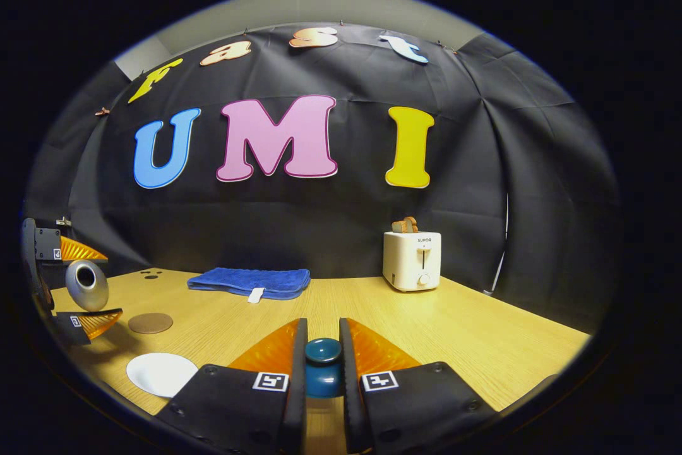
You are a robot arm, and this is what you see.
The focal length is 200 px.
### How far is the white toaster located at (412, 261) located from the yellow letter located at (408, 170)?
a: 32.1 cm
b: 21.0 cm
a: 32.1 cm

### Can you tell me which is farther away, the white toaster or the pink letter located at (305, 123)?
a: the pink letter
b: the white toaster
a: the pink letter

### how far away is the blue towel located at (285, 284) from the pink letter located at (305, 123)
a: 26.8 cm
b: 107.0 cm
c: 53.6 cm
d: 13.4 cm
c: 53.6 cm

